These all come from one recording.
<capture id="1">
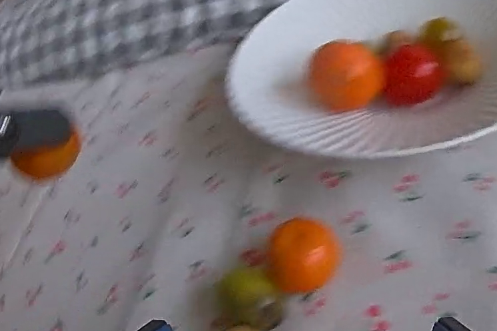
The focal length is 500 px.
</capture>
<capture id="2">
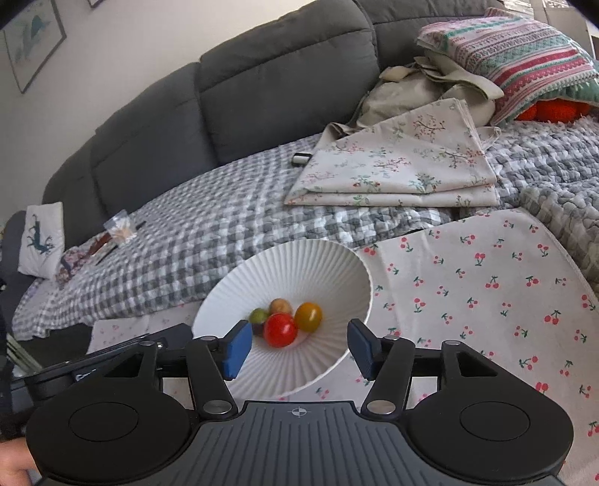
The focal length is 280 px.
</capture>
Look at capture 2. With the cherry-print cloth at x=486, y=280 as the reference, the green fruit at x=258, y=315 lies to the left in the picture.
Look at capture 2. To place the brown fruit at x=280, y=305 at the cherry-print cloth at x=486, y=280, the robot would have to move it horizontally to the right in the image.
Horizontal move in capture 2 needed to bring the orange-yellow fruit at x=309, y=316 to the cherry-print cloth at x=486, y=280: right.
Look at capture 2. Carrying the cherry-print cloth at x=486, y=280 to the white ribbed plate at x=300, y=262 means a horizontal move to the left in the frame.
